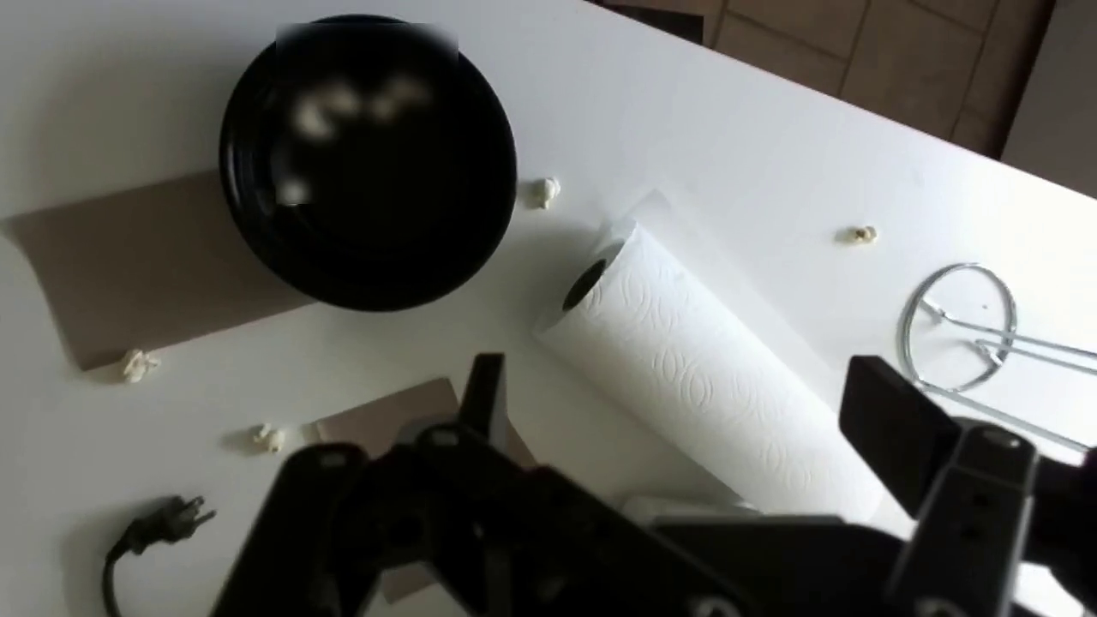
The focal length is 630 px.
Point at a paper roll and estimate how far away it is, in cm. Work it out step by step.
Pixel: (728, 386)
Edge pixels: (680, 449), (764, 345)
Apparent size = √((764 - 680)² + (449 - 345)²) = 134 px
Physical size ≈ 9.9 cm
Depth = focal length × physical size / apparent size = 630 × 9.9 / 134 = 46.5 cm
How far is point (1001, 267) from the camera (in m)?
0.587
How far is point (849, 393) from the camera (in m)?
0.157
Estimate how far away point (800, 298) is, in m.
0.545
